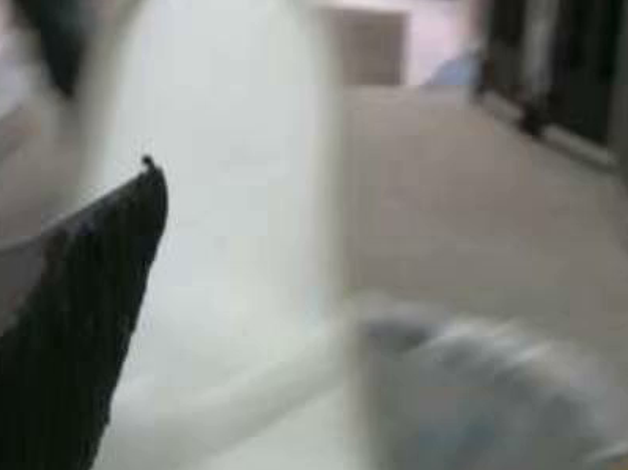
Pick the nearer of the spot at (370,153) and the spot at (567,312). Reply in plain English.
Looking at the spot at (370,153) and the spot at (567,312), what sits nearer the lens is the spot at (567,312).
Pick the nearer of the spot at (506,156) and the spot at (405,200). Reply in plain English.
Looking at the spot at (506,156) and the spot at (405,200), what sits nearer the lens is the spot at (405,200).
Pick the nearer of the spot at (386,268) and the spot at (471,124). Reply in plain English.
Looking at the spot at (386,268) and the spot at (471,124), what sits nearer the lens is the spot at (386,268).
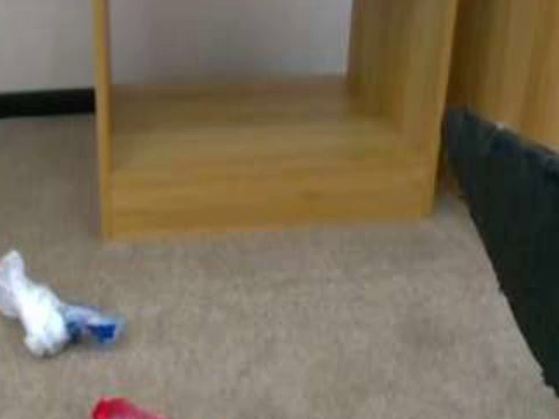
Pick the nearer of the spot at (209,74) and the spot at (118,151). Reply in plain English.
Looking at the spot at (209,74) and the spot at (118,151), what sits nearer the lens is the spot at (118,151).
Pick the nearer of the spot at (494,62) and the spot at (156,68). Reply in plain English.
Looking at the spot at (494,62) and the spot at (156,68), what sits nearer the lens is the spot at (494,62).
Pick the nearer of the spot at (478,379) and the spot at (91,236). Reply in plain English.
Looking at the spot at (478,379) and the spot at (91,236), what sits nearer the lens is the spot at (478,379).
